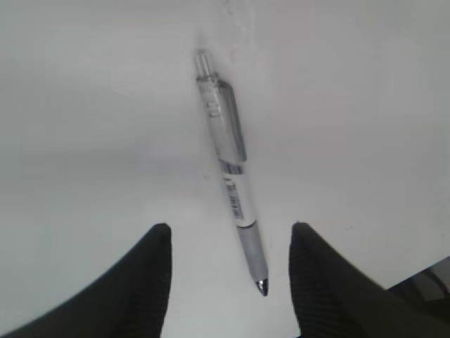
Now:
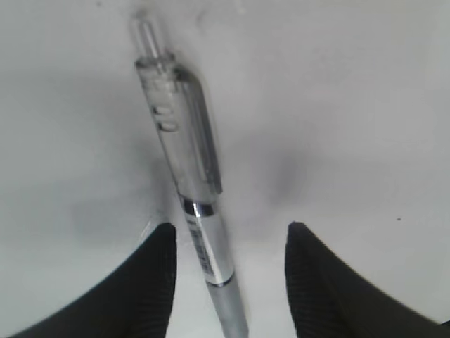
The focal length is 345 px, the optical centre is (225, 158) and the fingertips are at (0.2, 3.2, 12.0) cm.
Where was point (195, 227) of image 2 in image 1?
[230, 183]
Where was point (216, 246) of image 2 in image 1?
[244, 197]
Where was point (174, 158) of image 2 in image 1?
[217, 135]
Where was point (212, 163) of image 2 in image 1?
[240, 140]
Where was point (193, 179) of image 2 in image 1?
[229, 149]
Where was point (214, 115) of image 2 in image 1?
[241, 111]
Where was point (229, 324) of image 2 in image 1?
[254, 260]
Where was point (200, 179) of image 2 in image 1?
[233, 149]
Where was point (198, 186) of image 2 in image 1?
[232, 155]
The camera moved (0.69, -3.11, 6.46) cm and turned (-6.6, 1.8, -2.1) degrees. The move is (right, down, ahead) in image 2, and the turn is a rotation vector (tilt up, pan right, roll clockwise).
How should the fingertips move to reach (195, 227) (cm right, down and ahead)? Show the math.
Match in image 1: (230, 183)
Lens distortion: small
Without the rotation = (230, 183) rotated by (6.6, -1.8, 2.1) degrees = (219, 143)
Shift in y = 143 - 227 = -84 px
Pixels from centre = 143 - 158 = -15 px
Depth = (focal length * move down - pixels from centre * move ahead) / shift = (345 * (-3.11) - (-15) * 6.46) / (-84) = (-1072.95 - (-96.9)) / (-84) = -976.05 / (-84) = 11.6 cm
Right of the camera = (x - centre x) * depth / focal length = (195 - 225) * 11.6 / 345 = -1.0 cm
Down from the camera = (y - centre y) * depth / focal length = (227 - 158) * 11.6 / 345 = 2.3 cm
From the fingertips = (right, down, depth) - fingertips = (-1.0, 2.3, 11.6) - (0.2, 3.2, 12.0) = (-1.2, -0.9, -0.4) cm
Is that point where the fingertips would close? yes
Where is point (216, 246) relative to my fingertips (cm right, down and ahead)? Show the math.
Match in image 1: (244, 197)
Lens distortion: small
Without the rotation = (244, 197) rotated by (6.6, -1.8, 2.1) degrees = (232, 158)
Shift in y = 158 - 246 = -88 px
Pixels from centre = 158 - 158 = 0 px
Depth = (focal length * move down - pixels from centre * move ahead) / shift = (345 * (-3.11) - 0 * 6.46) / (-88) = (-1072.95 - 0) / (-88) = -1072.95 / (-88) = 12.2 cm
Right of the camera = (x - centre x) * depth / focal length = (216 - 225) * 12.2 / 345 = -0.3 cm
Down from the camera = (y - centre y) * depth / focal length = (246 - 158) * 12.2 / 345 = 3.1 cm
From the fingertips = (right, down, depth) - fingertips = (-0.3, 3.1, 12.2) - (0.2, 3.2, 12.0) = (-0.5, -0.1, 0.2) cm
Is that point where the fingertips would close? yes
